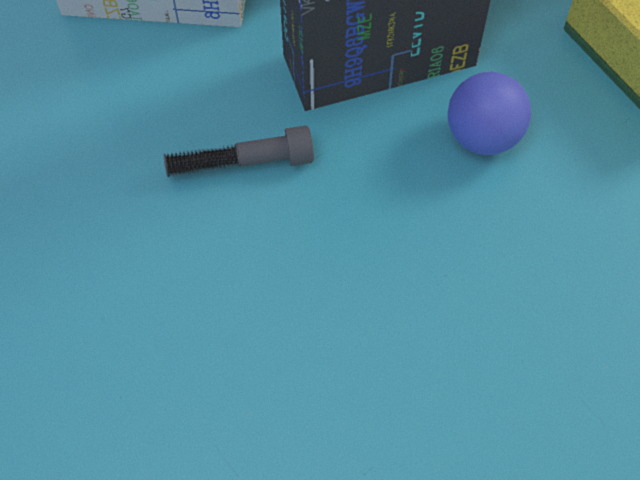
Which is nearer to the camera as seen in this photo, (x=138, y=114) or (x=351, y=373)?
(x=351, y=373)

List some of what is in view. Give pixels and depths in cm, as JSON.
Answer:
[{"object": "bolt", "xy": [248, 153], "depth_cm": 46.2}]

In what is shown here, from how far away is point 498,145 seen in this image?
454 millimetres

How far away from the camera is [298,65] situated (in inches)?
18.49

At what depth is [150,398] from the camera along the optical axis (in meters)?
0.419

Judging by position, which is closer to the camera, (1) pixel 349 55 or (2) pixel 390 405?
(2) pixel 390 405

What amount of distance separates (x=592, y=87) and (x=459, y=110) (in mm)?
88

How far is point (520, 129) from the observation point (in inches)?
17.80

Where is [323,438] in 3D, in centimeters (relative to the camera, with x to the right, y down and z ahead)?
(0.1, 8.4, 41.0)

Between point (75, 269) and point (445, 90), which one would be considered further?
point (445, 90)

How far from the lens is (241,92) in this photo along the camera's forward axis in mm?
496

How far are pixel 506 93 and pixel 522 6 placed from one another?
99 millimetres

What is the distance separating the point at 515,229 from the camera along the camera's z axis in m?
0.457

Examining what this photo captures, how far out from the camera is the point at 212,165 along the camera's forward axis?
18.26 inches

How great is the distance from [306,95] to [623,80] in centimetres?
16.2

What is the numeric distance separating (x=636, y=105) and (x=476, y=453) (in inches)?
7.96

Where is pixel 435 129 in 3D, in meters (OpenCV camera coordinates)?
(0.058, -0.056, 0.485)

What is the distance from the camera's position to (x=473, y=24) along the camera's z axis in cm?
47.1
